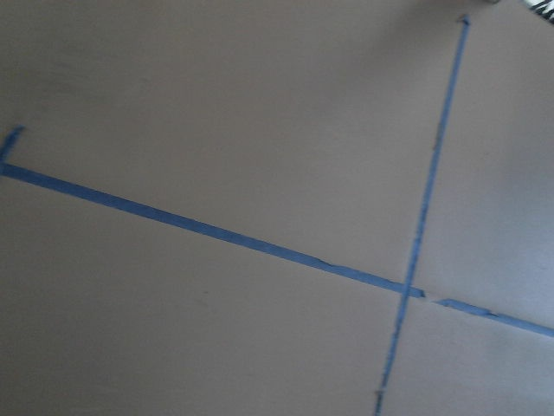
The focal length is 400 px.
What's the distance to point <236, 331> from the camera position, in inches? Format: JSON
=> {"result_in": 14.5}
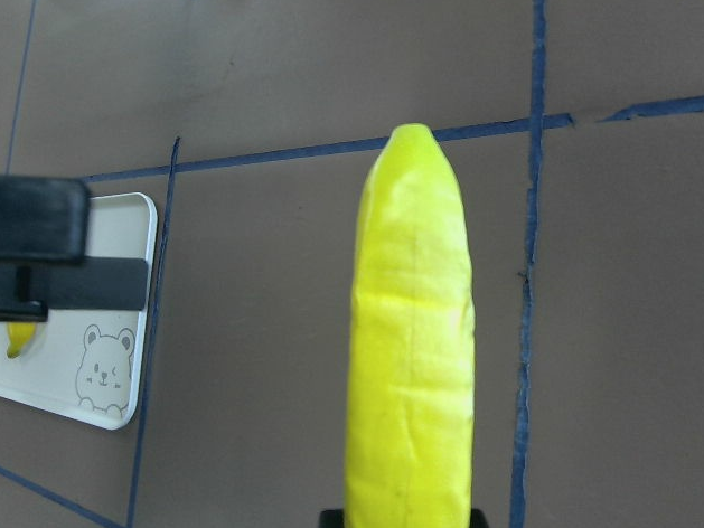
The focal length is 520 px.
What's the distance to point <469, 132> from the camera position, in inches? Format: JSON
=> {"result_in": 15.8}
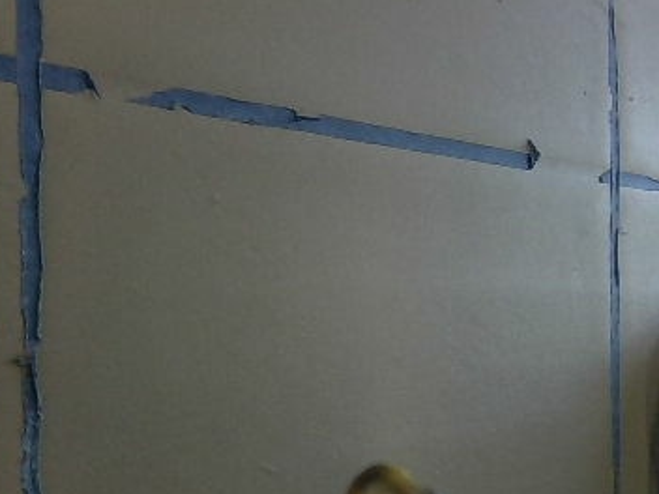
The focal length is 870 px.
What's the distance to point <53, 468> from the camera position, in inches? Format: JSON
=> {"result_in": 13.3}
